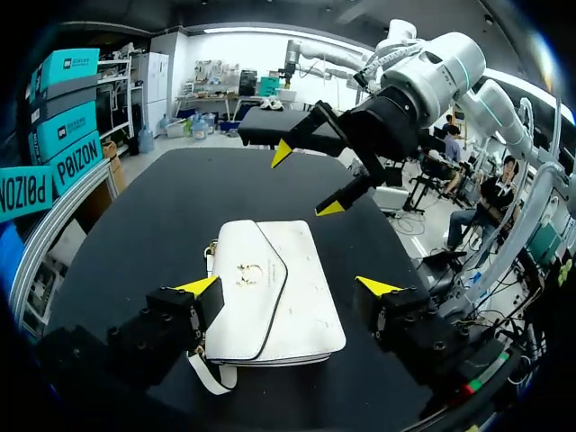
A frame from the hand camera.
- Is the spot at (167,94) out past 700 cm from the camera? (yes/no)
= no
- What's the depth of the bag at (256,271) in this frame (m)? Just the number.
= 0.220
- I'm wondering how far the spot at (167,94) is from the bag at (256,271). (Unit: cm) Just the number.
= 475.3
